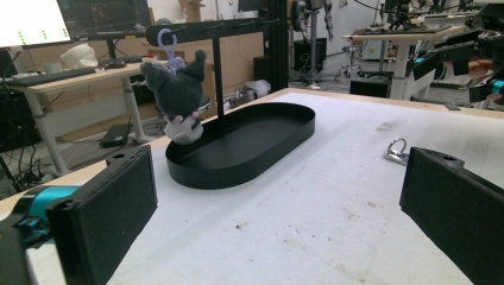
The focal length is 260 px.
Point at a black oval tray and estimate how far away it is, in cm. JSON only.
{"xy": [249, 138], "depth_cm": 46.0}
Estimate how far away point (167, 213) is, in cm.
28.8
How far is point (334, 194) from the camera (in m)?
0.300
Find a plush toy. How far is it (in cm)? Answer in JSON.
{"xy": [174, 81], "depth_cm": 33.3}
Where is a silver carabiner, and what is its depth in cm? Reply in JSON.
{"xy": [396, 156], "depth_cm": 36.2}
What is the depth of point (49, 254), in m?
0.244
